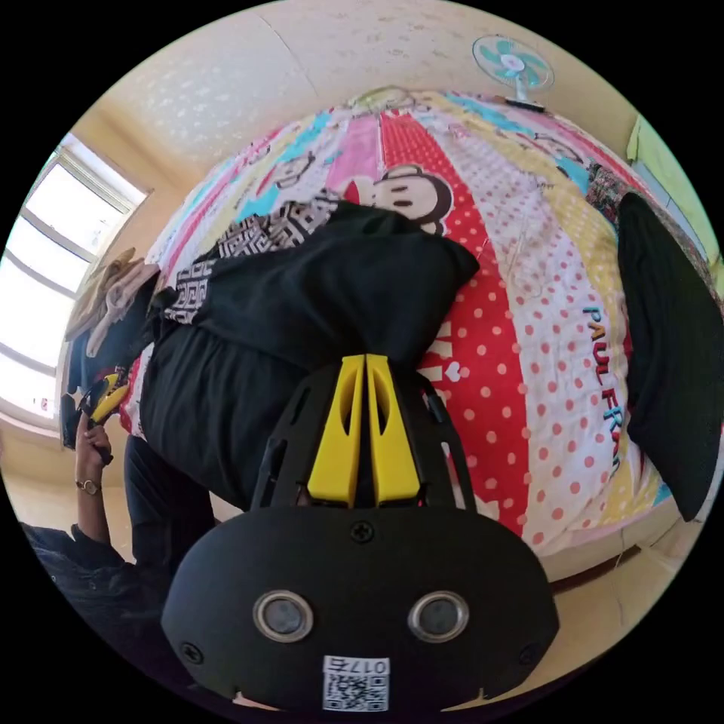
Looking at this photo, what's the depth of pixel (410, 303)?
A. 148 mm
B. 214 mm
A
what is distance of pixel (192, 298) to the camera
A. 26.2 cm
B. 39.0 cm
A
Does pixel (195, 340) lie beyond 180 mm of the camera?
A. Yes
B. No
A
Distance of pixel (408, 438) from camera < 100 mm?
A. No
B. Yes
B
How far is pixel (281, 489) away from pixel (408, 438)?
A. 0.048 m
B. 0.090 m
A
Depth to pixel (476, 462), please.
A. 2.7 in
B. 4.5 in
B
